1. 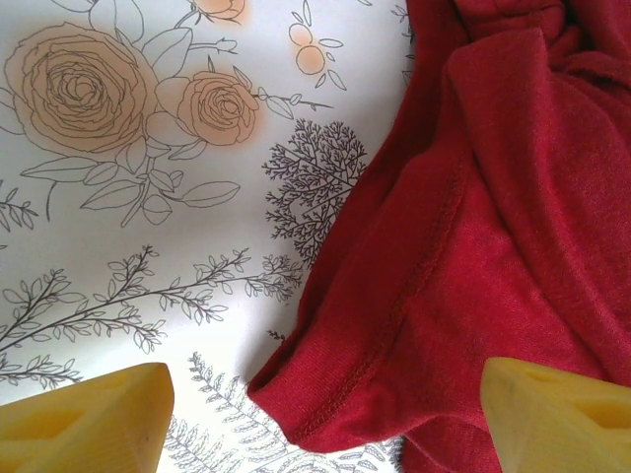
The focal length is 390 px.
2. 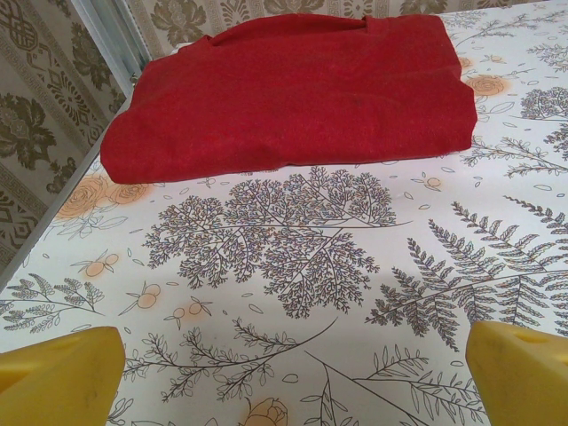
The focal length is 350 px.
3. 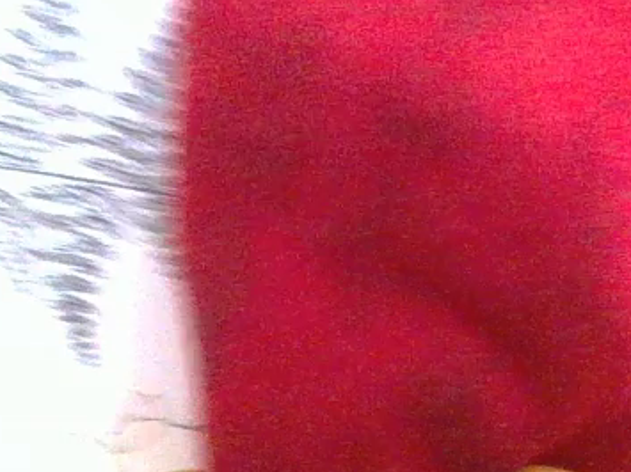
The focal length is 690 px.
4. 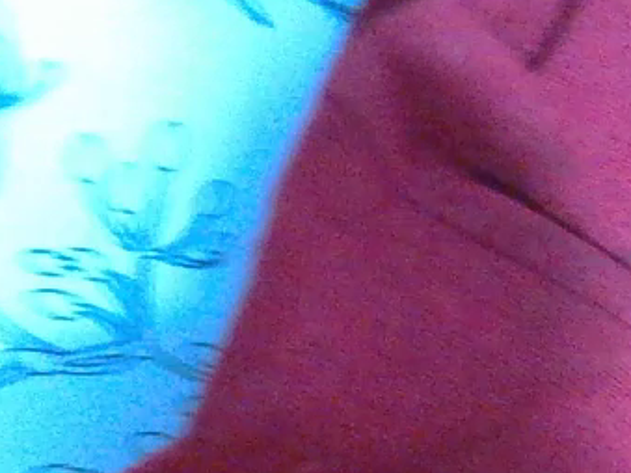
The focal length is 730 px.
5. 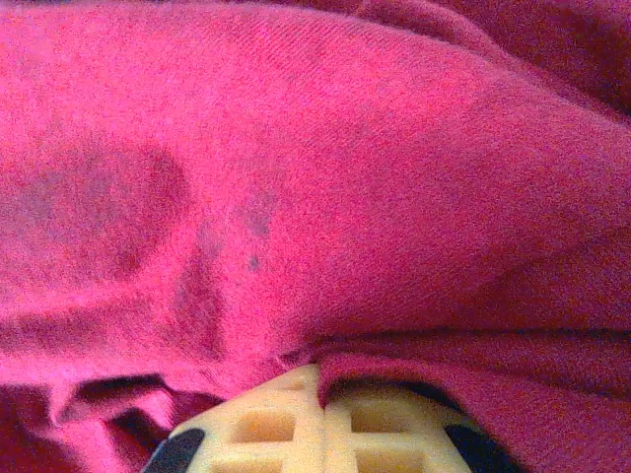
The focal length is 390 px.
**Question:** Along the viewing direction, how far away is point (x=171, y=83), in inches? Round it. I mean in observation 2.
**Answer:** 10

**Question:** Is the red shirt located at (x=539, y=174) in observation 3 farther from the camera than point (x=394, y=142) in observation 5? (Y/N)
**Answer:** Y.

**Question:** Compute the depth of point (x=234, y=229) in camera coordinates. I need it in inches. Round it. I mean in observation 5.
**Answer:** 3

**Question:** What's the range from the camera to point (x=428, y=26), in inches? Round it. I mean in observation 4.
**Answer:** 4

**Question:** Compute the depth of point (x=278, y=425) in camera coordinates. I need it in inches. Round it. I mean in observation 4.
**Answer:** 4

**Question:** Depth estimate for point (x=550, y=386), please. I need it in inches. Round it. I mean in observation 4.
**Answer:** 4

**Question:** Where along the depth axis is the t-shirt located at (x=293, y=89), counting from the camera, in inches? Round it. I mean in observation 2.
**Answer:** 9

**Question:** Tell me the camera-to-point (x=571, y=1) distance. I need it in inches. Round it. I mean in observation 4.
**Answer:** 4

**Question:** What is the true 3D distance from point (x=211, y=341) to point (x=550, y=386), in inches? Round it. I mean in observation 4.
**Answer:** 2

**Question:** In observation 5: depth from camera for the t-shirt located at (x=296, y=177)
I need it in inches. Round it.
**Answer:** 3

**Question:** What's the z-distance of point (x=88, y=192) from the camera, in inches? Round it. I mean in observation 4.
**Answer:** 4

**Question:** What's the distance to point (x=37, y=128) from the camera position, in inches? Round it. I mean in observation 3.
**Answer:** 4

